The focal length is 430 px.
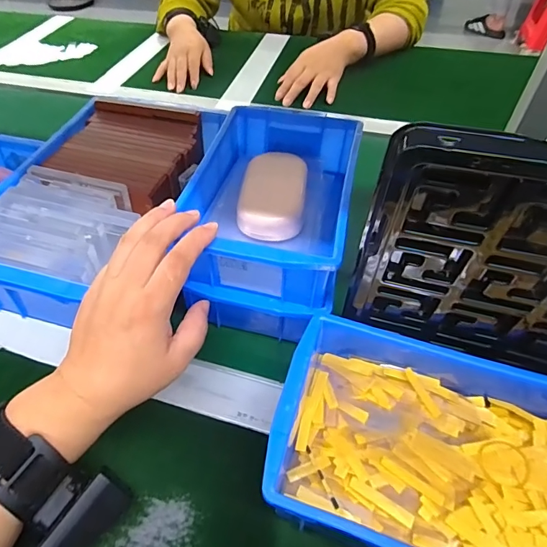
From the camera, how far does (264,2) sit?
0.848 meters

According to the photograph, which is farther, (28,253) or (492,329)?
(28,253)

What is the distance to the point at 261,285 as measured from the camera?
331mm

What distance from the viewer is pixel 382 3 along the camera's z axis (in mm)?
788

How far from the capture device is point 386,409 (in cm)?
32.3

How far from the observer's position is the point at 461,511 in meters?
0.285

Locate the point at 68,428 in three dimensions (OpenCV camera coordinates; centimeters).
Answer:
(-12.4, 9.2, 25.5)

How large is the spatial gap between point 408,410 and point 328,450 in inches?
2.53

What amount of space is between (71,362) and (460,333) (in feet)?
0.856

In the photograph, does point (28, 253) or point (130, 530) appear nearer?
point (130, 530)

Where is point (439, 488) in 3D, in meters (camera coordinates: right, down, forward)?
(0.100, 0.130, 0.292)

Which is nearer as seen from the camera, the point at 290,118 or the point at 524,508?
the point at 524,508

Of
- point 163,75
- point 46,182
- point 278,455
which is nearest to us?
point 278,455

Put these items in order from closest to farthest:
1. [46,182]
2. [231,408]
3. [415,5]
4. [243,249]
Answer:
[243,249]
[231,408]
[46,182]
[415,5]

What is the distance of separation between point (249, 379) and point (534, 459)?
0.650 ft

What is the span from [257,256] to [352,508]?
6.59 inches

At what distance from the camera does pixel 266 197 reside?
0.377 metres

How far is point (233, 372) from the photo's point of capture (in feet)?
1.241

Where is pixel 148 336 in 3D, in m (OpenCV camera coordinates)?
(-0.080, 0.038, 0.268)

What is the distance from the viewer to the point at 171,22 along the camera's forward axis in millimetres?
739

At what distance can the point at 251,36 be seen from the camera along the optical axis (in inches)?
32.45

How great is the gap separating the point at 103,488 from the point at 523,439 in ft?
0.896

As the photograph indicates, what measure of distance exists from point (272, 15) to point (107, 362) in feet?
2.790
